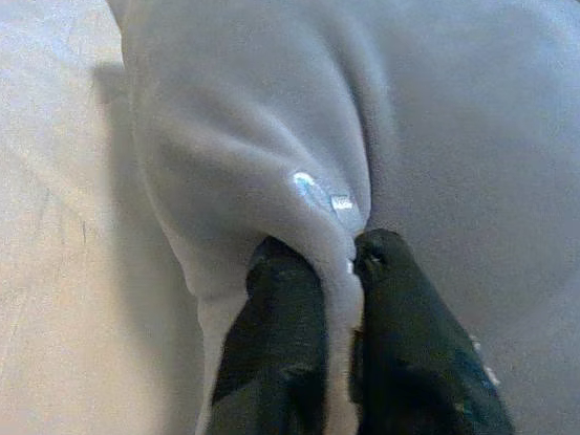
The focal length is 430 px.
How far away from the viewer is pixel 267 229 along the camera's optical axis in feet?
0.270

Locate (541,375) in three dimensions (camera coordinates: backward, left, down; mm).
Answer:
(-90, -54, 34)

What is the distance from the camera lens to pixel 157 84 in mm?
131

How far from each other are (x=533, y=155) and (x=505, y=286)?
3.6 cm

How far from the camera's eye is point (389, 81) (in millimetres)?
117

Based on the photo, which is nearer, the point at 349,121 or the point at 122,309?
the point at 349,121

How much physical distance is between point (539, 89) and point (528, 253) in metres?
0.049

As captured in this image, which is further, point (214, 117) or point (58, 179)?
point (58, 179)

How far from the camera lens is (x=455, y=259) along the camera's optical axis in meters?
0.100

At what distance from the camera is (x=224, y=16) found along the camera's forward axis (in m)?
0.127

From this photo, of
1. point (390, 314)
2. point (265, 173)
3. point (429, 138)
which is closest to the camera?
point (390, 314)

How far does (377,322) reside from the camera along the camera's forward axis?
6.4cm

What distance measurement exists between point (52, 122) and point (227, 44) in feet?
0.657

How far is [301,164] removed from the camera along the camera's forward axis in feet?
0.295

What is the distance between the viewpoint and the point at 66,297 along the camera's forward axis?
0.200 m

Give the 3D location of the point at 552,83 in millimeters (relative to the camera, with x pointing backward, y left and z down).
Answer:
(-119, -73, -38)

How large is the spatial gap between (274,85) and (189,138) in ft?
0.081

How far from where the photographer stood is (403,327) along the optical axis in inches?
2.42

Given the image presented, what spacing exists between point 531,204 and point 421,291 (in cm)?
5.5

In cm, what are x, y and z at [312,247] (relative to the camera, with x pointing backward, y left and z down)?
(-7.4, -0.4, 0.5)

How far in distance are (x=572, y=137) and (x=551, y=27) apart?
4.4 centimetres

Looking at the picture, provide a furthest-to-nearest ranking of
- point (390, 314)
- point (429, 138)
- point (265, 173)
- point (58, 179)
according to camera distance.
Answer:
1. point (58, 179)
2. point (429, 138)
3. point (265, 173)
4. point (390, 314)

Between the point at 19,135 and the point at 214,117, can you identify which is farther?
the point at 19,135
